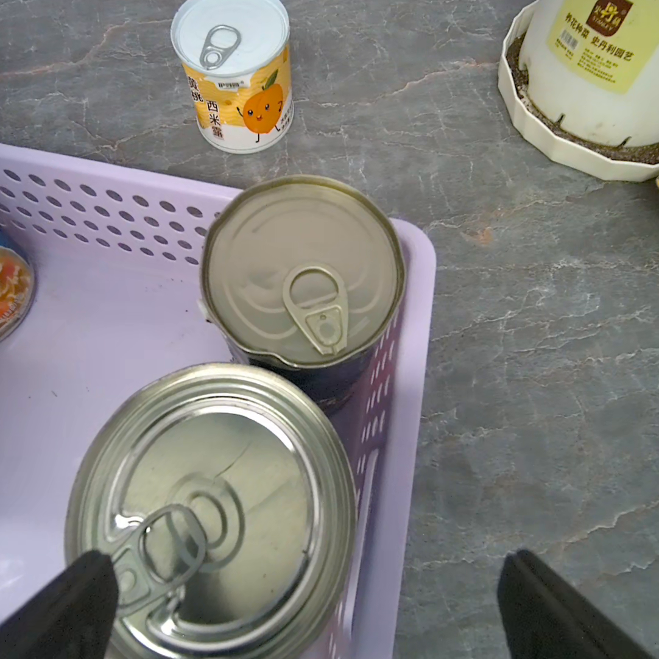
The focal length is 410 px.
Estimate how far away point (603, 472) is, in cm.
22.7
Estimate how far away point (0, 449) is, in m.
0.237
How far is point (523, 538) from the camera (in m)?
0.218
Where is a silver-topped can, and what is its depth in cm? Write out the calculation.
Location: (302, 254)
Endpoints: (211, 226), (387, 327)
Apparent size = √((387 - 211)² + (327 - 226)²) = 203 px
Actual size ≈ 7.4 cm
Depth = focal length × actual size / apparent size = 410 × 7.4 / 203 = 14.9 cm
